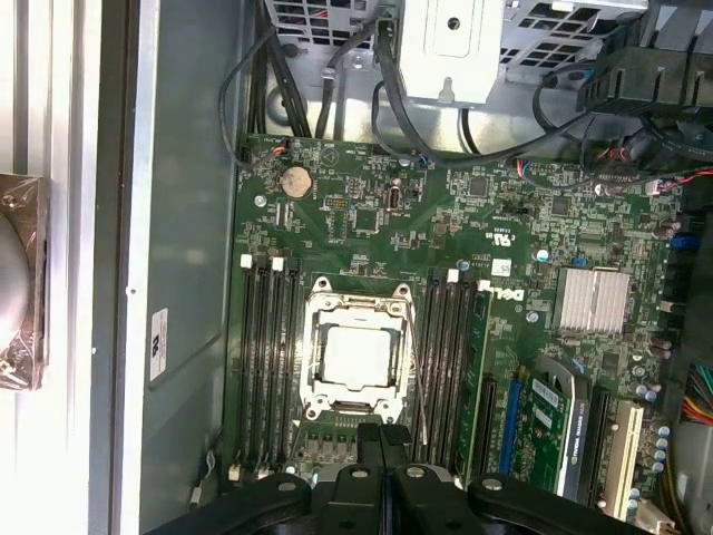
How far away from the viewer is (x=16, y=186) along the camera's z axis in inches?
12.27

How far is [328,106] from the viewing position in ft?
1.01

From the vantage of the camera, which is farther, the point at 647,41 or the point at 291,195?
the point at 291,195

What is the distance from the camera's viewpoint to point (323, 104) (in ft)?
1.02

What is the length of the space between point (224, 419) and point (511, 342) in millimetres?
215

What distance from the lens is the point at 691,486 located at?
0.31 metres

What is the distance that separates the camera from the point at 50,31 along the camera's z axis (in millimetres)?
312

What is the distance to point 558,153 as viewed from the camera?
0.31 meters

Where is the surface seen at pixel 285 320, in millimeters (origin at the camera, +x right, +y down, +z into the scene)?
(-48, 32, 309)

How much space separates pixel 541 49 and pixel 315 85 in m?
0.15

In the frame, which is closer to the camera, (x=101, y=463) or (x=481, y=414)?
(x=101, y=463)

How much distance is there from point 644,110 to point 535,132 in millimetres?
81

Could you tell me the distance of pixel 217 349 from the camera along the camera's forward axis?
0.30m

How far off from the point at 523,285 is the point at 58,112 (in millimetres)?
358

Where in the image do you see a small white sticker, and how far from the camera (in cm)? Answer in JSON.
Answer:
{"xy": [159, 336], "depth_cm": 19.9}

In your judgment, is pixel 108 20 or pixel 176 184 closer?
pixel 108 20

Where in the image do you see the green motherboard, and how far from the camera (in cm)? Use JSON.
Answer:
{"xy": [368, 213], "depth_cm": 30.5}

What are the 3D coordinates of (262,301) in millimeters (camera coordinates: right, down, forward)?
(-64, 19, 307)

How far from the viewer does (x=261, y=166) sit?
11.81 inches
